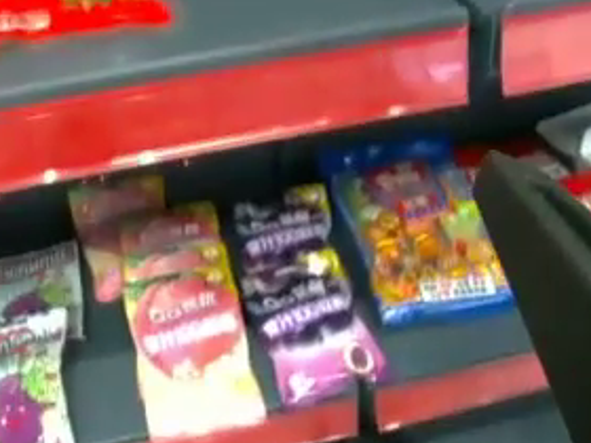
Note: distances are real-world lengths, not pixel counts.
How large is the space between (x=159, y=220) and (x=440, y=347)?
321 millimetres

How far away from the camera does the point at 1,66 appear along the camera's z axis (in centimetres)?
33.0

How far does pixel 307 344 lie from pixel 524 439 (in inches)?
21.85

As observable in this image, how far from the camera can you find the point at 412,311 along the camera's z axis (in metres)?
0.72

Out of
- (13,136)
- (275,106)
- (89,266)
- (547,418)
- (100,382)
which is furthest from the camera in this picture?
(547,418)

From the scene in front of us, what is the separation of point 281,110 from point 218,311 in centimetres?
36.6

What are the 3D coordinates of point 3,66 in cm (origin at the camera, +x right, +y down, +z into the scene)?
(-14.8, -7.9, 33.0)

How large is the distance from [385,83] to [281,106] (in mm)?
56

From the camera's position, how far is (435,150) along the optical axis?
0.86 meters

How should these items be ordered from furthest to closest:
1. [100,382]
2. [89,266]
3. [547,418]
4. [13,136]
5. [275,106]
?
[547,418], [89,266], [100,382], [275,106], [13,136]

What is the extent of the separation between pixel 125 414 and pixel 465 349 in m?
0.34

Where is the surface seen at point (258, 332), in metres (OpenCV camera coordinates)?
(-0.039, 0.112, 0.705)

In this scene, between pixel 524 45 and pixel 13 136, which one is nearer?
pixel 13 136

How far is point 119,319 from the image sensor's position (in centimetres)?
71.1

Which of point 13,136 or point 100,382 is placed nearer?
point 13,136

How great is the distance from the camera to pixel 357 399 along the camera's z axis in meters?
0.68

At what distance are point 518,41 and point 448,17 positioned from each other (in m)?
0.04

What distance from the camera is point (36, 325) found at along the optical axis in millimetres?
657

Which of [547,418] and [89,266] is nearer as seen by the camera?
[89,266]

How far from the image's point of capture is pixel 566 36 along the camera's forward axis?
1.295ft

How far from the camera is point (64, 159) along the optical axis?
327 millimetres

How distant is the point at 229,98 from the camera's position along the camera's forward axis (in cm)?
34.6

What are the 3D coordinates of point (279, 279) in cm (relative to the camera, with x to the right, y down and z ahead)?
(-1.9, 6.2, 74.2)
